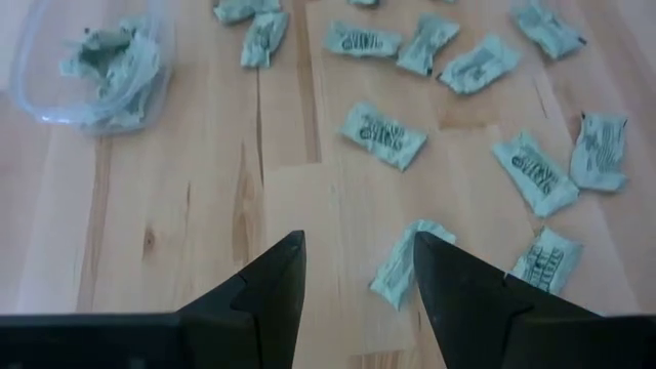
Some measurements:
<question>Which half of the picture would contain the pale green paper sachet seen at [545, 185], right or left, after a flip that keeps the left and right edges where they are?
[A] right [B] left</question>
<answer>[A]</answer>
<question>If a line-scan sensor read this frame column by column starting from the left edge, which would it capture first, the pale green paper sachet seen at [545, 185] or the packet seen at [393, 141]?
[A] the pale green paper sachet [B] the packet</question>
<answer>[B]</answer>
